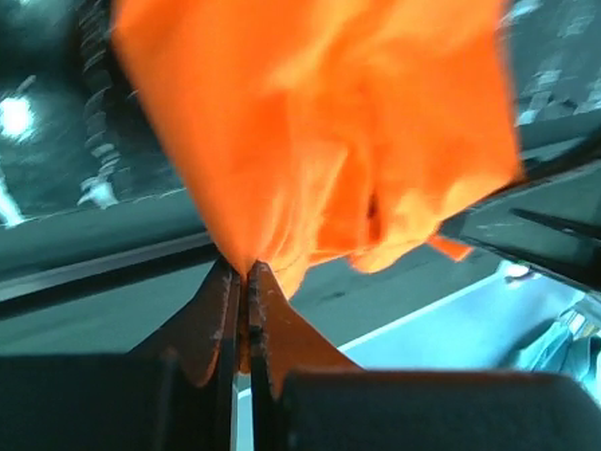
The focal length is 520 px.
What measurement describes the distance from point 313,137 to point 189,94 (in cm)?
5.4

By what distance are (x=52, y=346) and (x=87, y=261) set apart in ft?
0.146

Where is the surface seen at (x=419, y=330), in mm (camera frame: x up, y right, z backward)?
(-93, 104, -477)

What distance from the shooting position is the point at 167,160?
0.674 feet

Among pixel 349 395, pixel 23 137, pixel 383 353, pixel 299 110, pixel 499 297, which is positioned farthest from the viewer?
pixel 499 297

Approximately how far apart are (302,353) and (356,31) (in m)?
0.170

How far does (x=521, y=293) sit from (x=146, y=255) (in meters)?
0.481

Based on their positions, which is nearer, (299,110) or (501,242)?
(299,110)

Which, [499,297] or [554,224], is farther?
[499,297]

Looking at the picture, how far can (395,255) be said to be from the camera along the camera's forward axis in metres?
0.246

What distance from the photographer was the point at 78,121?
0.172 meters

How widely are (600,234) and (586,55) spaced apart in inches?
7.40

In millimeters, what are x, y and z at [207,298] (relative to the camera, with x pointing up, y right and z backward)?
(-15, -19, -107)

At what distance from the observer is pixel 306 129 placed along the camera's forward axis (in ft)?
0.658

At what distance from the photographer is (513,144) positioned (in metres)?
0.261

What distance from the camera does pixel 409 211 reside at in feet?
0.761

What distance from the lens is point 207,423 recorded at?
0.047m

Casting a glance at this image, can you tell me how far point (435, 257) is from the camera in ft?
1.336

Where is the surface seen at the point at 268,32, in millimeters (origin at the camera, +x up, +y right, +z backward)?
(70, -12, -186)

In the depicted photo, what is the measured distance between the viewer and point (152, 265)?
0.235m

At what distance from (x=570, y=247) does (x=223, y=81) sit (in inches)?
7.30

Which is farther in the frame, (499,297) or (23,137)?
(499,297)

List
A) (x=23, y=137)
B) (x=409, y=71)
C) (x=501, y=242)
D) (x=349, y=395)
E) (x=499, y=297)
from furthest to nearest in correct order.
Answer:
(x=499, y=297)
(x=501, y=242)
(x=409, y=71)
(x=23, y=137)
(x=349, y=395)
